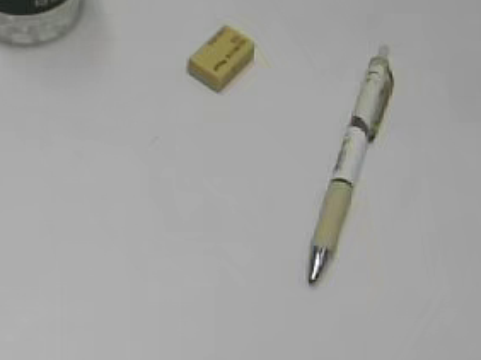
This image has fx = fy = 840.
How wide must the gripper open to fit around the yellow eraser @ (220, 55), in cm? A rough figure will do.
To fit around the yellow eraser @ (220, 55), the fingers should spread 2 cm.
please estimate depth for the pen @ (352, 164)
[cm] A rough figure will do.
The range from the camera to the pen @ (352, 164) is 40 cm.
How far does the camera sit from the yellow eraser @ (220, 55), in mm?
The yellow eraser @ (220, 55) lies at roughly 432 mm from the camera.
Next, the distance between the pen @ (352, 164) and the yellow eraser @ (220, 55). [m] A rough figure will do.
The real-world distance between the pen @ (352, 164) and the yellow eraser @ (220, 55) is approximately 0.09 m.
